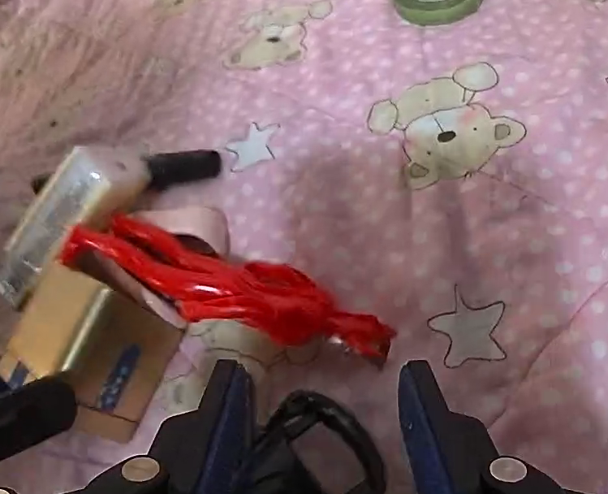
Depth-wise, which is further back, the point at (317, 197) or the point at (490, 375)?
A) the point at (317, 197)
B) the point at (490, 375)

A

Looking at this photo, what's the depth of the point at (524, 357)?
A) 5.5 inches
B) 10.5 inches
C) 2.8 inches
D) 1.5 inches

A

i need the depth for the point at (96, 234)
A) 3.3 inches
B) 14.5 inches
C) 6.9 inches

C

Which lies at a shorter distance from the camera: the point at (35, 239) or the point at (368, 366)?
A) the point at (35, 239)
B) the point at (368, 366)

B

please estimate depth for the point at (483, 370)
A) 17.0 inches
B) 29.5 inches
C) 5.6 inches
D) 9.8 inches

C

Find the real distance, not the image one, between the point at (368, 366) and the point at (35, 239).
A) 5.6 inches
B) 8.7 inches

A

